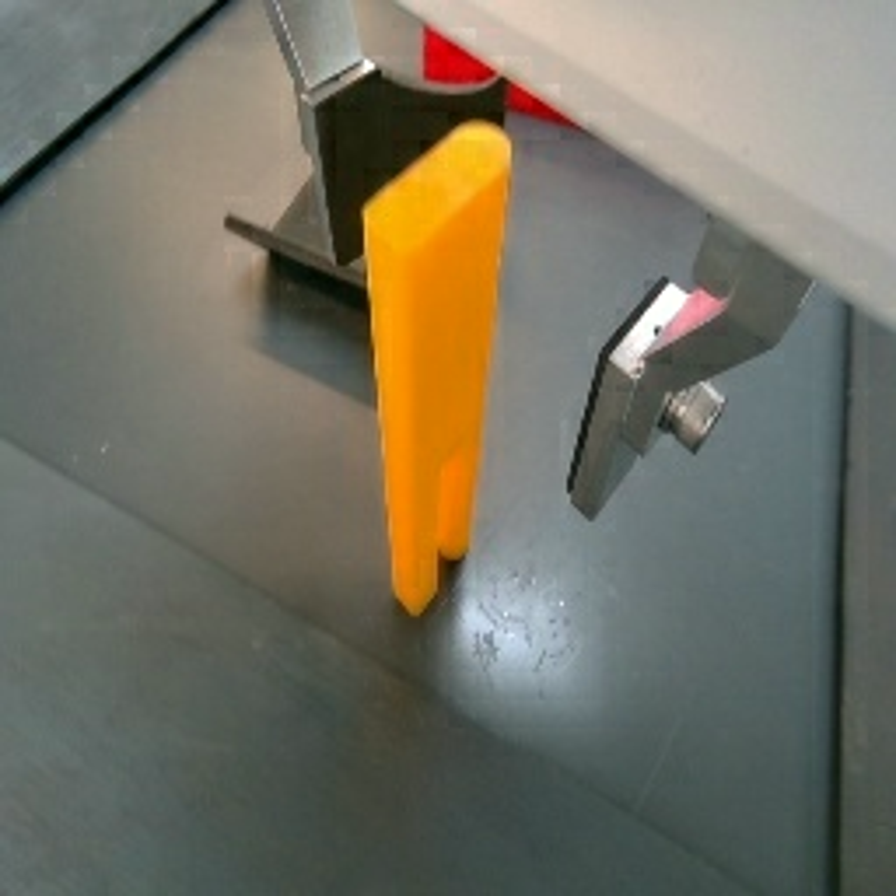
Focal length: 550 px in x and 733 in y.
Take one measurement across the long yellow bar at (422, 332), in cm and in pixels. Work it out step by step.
Actual size ≈ 13.6 cm
Edges: (395, 587), (443, 142)
Size in pixels = √((443 − 395)² + (587 − 142)²) = 448 px
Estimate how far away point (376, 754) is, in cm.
17.8
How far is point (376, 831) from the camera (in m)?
0.154
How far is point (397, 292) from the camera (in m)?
0.119
